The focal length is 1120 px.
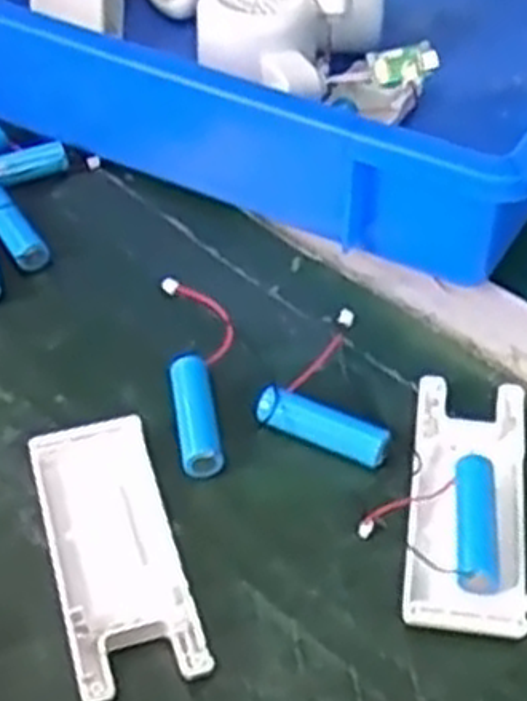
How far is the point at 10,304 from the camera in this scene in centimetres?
47.2

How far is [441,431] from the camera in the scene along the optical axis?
41.2 centimetres

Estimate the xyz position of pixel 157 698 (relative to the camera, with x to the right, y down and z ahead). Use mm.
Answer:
(-32, 105, 350)

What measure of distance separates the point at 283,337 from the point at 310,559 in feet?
0.334

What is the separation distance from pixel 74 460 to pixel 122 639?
7.4 centimetres

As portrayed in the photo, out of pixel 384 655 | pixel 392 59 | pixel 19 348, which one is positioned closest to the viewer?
pixel 384 655

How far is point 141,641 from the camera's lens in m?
0.355

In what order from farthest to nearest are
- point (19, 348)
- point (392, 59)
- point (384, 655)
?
point (392, 59)
point (19, 348)
point (384, 655)

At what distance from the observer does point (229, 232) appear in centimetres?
49.8

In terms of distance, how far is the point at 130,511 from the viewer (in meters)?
0.393

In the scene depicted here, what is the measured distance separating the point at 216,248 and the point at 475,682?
222mm

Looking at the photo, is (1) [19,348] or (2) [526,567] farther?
(1) [19,348]

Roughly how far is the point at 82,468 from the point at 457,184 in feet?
0.569

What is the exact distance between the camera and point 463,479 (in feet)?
1.284

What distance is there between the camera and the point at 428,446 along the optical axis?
40.9 cm

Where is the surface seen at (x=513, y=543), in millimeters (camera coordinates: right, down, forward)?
(85, 65, 380)

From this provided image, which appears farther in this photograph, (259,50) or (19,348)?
(259,50)

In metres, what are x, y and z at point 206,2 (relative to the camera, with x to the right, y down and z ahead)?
(-0.027, -0.166, 0.532)

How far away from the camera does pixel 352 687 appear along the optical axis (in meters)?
0.348

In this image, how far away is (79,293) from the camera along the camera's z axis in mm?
479

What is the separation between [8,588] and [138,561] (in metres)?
0.042

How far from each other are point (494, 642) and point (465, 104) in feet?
1.015

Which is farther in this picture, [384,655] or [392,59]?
[392,59]
